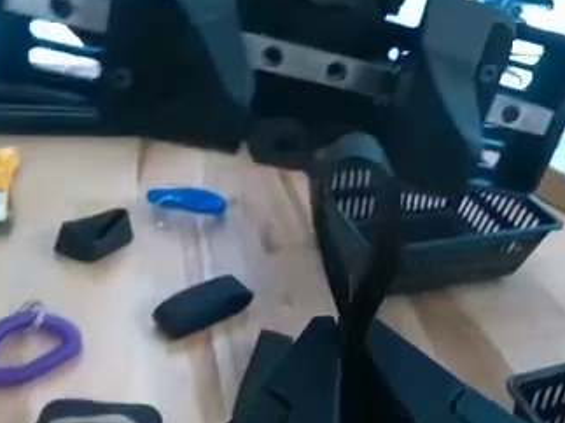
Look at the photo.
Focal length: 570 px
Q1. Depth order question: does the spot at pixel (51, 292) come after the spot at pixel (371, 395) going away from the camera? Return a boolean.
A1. true

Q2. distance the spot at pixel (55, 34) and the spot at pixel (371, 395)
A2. The distance is about 5.7 inches.

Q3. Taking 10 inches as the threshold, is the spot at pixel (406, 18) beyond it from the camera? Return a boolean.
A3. false

